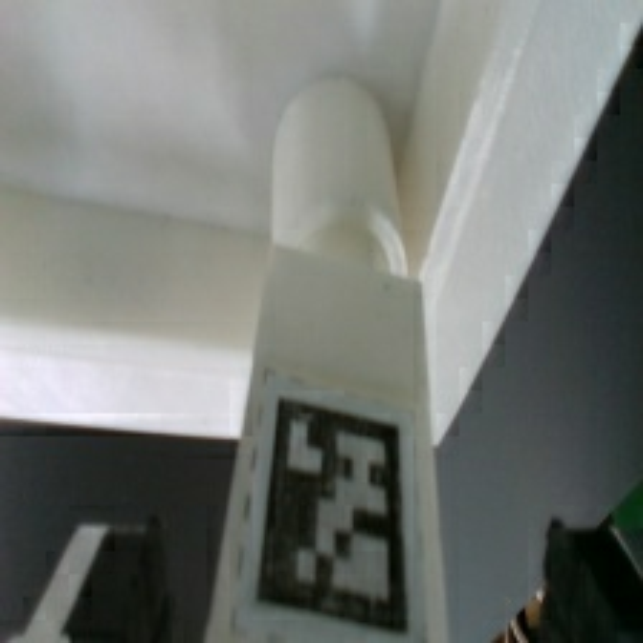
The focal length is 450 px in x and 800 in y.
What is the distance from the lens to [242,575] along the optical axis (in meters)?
0.061

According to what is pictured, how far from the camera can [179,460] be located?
0.202 metres

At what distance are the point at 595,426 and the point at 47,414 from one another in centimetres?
21.8

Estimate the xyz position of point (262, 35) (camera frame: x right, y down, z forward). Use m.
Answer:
(-0.015, -0.037, 0.107)

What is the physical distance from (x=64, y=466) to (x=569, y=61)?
20.6cm

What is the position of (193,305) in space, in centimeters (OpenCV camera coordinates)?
(-3.6, -0.2, 12.2)

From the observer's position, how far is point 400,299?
0.088 meters

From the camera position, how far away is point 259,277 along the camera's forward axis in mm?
130

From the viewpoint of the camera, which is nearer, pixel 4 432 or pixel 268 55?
pixel 268 55

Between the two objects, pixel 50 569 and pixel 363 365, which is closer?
pixel 363 365

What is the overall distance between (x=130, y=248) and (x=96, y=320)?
0.050ft

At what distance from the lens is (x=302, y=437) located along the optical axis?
71 mm

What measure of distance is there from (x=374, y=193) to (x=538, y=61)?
0.113 feet

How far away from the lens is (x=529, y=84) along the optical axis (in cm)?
8.6

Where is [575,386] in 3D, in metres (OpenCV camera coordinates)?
(0.105, 0.016, 0.191)

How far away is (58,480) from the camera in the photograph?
0.670ft

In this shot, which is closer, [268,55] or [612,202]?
[268,55]

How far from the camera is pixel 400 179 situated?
0.410ft

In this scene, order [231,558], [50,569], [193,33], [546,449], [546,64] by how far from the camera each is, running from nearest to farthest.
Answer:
1. [231,558]
2. [546,64]
3. [193,33]
4. [546,449]
5. [50,569]

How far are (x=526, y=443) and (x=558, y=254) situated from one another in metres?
0.076

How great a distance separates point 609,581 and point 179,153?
0.355ft

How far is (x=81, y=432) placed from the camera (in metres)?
0.186

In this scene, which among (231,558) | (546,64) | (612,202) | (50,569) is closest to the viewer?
(231,558)
